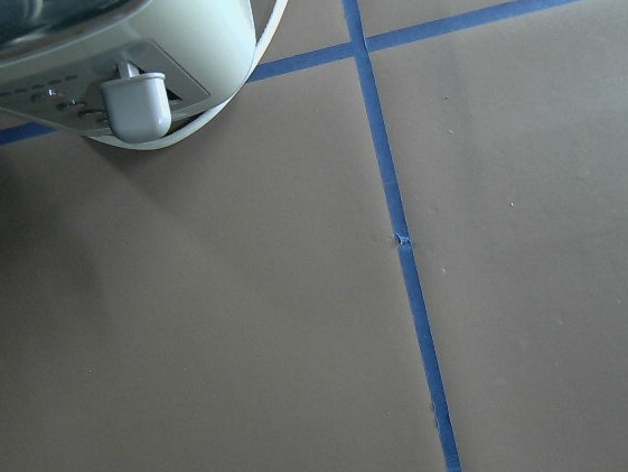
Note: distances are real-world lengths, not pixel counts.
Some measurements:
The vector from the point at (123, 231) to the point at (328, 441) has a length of twenty-one centimetres.
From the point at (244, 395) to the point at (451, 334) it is fifteen centimetres.
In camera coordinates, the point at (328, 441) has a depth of thirty-six centimetres.
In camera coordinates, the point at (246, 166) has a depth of thirty-six centimetres.
